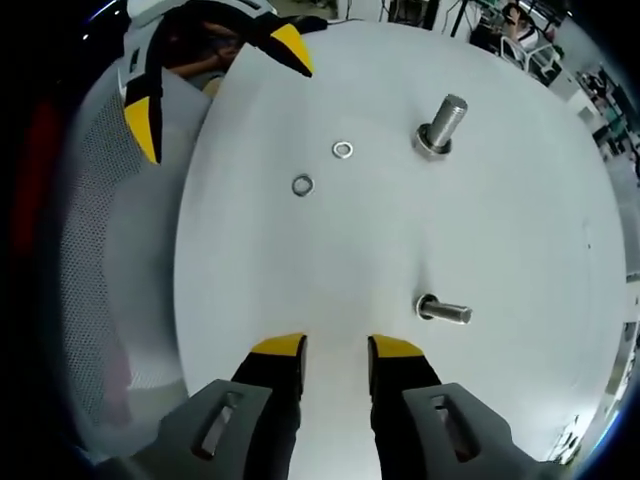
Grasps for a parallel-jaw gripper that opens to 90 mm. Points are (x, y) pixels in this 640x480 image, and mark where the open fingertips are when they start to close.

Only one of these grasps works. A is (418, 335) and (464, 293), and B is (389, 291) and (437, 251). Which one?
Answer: A

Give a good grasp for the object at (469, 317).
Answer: [[436, 293], [444, 329]]

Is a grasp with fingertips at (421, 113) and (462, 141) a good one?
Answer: Yes

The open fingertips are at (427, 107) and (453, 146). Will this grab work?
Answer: Yes

